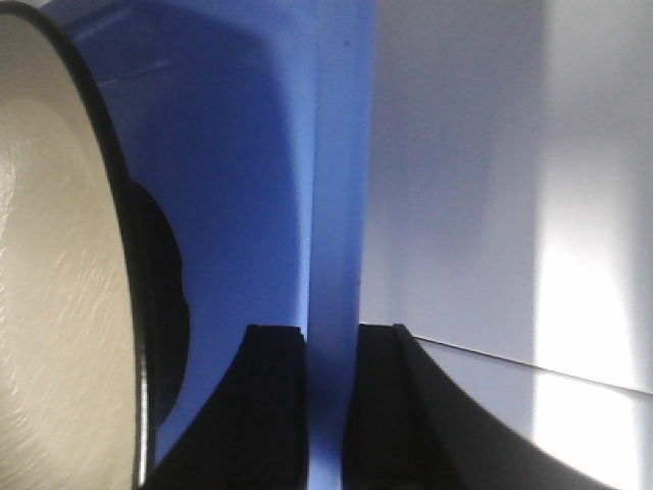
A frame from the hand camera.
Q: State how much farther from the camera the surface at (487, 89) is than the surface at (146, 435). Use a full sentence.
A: The range offset of the surface at (487, 89) beyond the surface at (146, 435) is 86 millimeters.
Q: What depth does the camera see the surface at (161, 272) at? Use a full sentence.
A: The surface at (161, 272) is at a depth of 179 millimeters.
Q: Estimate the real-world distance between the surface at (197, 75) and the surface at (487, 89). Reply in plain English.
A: Straight-line distance, the surface at (197, 75) to the surface at (487, 89): 110 millimeters.
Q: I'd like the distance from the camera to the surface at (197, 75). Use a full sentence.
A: The surface at (197, 75) sits 195 millimeters from the camera.
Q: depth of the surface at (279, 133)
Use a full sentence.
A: Along the camera's viewing axis, the surface at (279, 133) is 187 millimeters out.
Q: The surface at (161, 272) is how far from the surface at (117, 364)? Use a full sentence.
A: The direct distance between the surface at (117, 364) and the surface at (161, 272) works out to 35 millimeters.
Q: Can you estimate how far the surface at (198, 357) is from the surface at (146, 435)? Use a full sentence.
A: The surface at (146, 435) and the surface at (198, 357) sit about 79 millimeters from each other.
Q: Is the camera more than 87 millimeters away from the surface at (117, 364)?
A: Yes
